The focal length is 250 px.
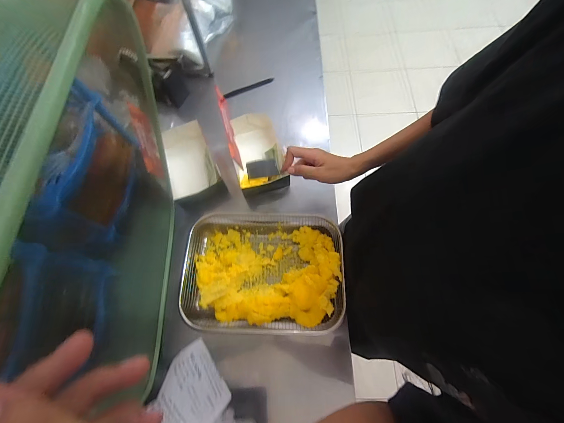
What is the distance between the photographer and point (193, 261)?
0.482 m

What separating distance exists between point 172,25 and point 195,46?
0.096 m

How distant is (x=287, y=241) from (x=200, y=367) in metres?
0.334

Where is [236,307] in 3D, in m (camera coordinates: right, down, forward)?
(-0.081, 0.172, 0.448)

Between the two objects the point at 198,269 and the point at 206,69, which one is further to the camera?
the point at 206,69

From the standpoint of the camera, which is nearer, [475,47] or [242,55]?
[242,55]

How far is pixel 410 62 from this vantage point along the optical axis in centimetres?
164.6

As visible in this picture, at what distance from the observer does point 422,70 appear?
1.631 metres

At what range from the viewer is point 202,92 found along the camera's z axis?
73.0cm

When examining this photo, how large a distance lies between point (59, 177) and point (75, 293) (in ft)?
0.677

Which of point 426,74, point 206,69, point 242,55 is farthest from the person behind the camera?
point 426,74

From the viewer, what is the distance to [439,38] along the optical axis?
1.690 metres

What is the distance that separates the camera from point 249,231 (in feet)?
1.727

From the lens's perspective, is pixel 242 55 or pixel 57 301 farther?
pixel 242 55

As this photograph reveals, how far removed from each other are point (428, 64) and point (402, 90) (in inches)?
9.48

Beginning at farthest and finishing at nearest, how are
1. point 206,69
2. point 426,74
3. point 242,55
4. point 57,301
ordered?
point 426,74
point 242,55
point 206,69
point 57,301

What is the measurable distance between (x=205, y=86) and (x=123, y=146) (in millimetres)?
295

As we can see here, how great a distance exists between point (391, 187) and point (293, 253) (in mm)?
229

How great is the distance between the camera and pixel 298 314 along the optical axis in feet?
1.462

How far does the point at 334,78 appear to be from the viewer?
1.722 meters

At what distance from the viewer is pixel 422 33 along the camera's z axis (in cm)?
171.0

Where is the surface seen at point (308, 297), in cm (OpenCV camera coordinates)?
(4.7, 15.6, 45.0)

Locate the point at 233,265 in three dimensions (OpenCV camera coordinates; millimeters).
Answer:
(-93, 104, 482)
